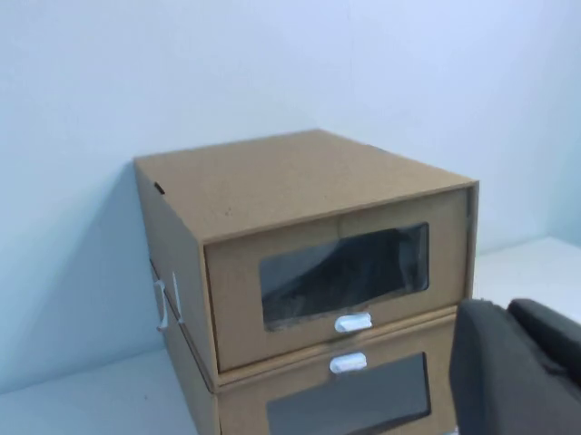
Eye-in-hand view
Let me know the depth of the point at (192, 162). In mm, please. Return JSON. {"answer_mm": 676}
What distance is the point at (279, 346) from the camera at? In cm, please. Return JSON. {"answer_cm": 49.7}
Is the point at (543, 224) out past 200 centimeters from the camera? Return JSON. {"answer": false}
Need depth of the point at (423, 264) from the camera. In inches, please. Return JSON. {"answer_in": 21.2}
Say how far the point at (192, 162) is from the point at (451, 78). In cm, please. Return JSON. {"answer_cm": 45.4}
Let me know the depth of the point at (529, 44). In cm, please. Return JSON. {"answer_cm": 91.6}
